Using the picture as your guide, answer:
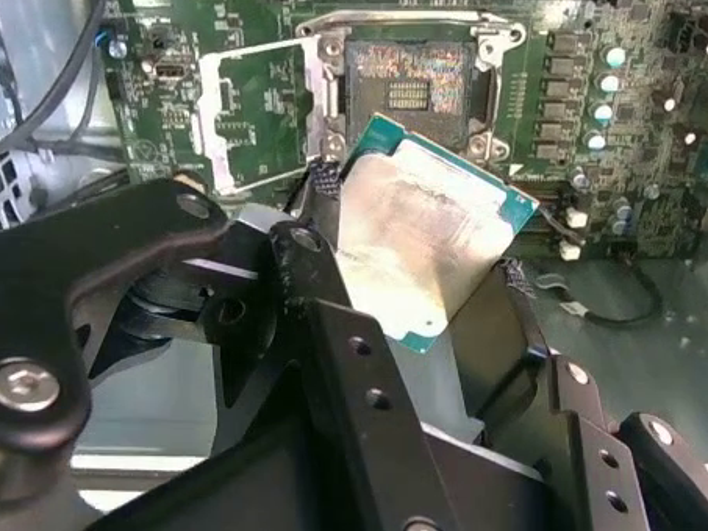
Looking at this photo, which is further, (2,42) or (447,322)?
(2,42)

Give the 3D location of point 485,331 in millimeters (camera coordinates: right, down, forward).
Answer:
(30, 15, 140)

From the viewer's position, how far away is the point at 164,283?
3.96 inches

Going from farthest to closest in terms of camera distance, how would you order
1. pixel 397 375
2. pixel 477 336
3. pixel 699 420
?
pixel 699 420
pixel 477 336
pixel 397 375

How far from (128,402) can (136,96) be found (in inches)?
5.73

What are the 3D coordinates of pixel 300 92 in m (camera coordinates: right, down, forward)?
(-0.025, -0.082, 0.297)

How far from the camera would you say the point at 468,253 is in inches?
5.82

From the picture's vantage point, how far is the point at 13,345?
0.064m

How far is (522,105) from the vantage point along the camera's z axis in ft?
0.968

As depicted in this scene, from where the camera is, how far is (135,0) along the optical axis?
10.90 inches

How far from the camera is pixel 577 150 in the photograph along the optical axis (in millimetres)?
307

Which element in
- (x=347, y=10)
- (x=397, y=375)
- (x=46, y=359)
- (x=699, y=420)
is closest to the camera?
(x=46, y=359)

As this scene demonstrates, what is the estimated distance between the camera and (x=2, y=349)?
63mm

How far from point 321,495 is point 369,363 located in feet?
0.067

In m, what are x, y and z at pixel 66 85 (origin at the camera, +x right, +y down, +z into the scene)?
(-0.116, -0.073, 0.252)

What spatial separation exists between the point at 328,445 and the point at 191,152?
10.53 inches

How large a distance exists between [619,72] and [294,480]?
276mm

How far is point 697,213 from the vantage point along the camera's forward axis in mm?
303

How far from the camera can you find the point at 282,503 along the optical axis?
0.066 meters

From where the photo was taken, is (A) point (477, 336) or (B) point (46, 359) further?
(A) point (477, 336)

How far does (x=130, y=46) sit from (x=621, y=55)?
0.726ft

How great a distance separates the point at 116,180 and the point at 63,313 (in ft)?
0.940

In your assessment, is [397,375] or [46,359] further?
[397,375]
